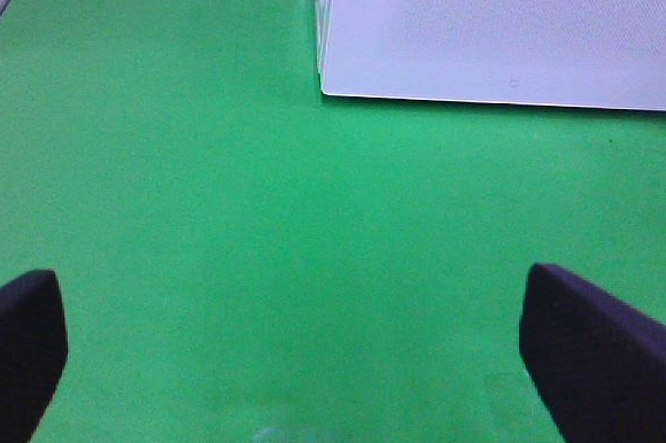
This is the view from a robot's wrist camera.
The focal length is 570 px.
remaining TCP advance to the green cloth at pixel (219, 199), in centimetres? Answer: 30.6 centimetres in the pointing direction.
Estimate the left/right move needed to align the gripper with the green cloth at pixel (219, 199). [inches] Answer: 2.2 inches left, more or less.
